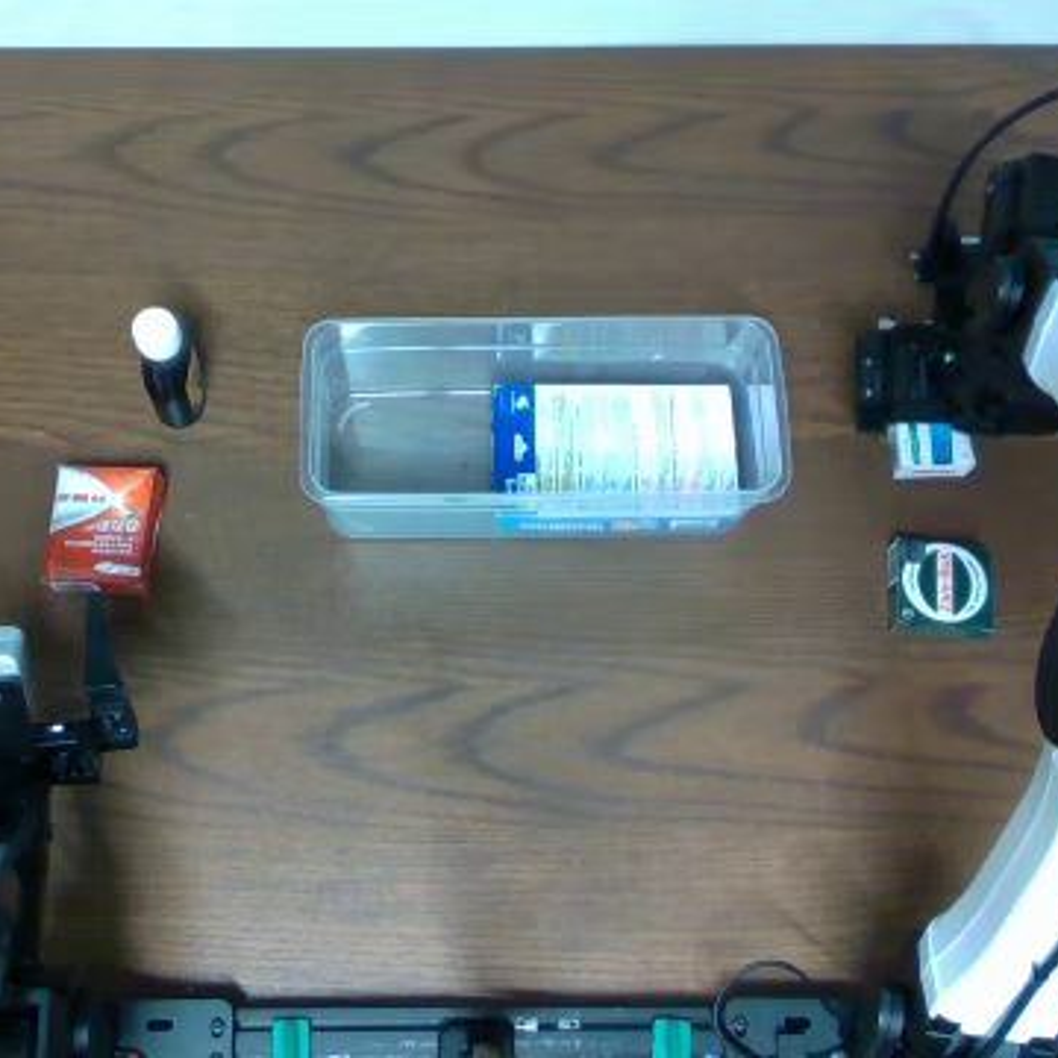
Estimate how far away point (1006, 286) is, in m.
0.697
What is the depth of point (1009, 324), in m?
0.708
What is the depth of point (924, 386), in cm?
86.3
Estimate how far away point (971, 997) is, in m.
0.653
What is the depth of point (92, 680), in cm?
70.7
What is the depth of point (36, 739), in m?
0.689
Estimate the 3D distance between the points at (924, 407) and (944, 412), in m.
0.013
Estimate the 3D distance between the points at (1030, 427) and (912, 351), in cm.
8.9
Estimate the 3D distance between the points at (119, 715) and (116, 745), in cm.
3.9
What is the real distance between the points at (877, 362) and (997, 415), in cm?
8.2
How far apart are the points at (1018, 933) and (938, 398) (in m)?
0.366
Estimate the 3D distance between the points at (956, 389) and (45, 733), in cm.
57.6
